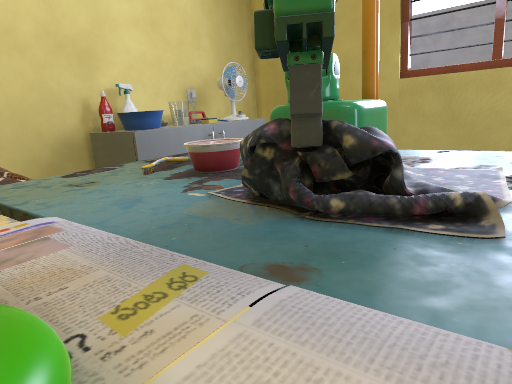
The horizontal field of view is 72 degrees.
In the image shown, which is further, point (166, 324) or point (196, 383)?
point (166, 324)

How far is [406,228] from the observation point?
26.9 cm

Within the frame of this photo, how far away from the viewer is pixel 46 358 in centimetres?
9.6

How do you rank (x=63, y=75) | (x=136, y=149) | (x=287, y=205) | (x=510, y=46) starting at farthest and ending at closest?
(x=510, y=46)
(x=63, y=75)
(x=136, y=149)
(x=287, y=205)

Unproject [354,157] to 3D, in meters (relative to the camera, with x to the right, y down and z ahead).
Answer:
(0.086, -0.030, 0.308)

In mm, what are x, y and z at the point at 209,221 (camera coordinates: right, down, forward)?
(-44, 28, 330)

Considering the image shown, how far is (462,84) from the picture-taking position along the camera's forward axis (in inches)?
86.15

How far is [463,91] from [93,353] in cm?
255.6

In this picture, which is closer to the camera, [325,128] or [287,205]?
[325,128]

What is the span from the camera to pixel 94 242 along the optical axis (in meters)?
0.270

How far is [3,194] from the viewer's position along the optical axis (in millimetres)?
541

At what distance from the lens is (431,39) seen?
3.576 metres

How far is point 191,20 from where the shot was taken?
2.538 metres

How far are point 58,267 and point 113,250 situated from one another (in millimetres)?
36

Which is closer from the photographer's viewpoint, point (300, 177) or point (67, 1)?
point (300, 177)

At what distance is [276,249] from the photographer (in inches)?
9.95

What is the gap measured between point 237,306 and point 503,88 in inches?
97.93

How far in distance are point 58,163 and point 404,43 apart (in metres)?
2.275

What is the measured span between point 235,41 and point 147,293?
302.3cm

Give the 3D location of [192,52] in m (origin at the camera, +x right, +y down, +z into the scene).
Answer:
(-0.464, -1.018, 2.570)

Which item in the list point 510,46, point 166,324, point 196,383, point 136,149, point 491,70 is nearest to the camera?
point 196,383

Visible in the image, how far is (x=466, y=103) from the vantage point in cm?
219.7

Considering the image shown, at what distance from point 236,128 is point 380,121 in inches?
53.63
